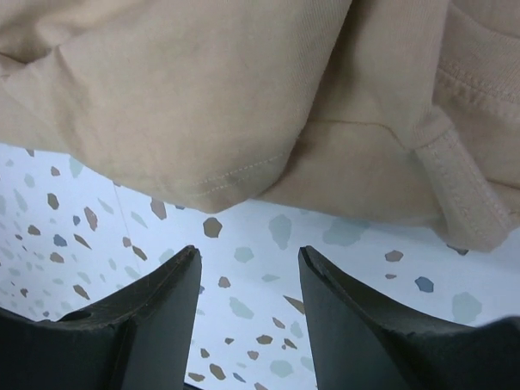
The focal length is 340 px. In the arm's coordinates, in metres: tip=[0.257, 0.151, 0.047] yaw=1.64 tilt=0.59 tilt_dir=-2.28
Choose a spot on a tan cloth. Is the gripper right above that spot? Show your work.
Tan cloth: at (196, 102)
Where the gripper would land: (279, 217)
Offset right in the picture ~ -0.021 m
Offset up in the picture ~ 0.063 m
Picture right, in the arm's axes = (cos(yaw), sin(yaw)) = (cos(1.64), sin(1.64)) = (-0.069, 0.998)
Picture up, in the arm's axes = (-sin(yaw), cos(yaw)) = (-0.998, -0.069)
Move = offset right * picture right + offset up * picture up = -0.021 * (-0.069, 0.998) + 0.063 * (-0.998, -0.069) = (-0.061, -0.025) m
New position = tip + move = (0.257, 0.151) + (-0.061, -0.025) = (0.196, 0.126) m
Length of the move = sqrt((-0.061)**2 + (-0.025)**2) = 0.066 m
Lined up (within 0.02 m)? 0.066 >= 0.02, so no
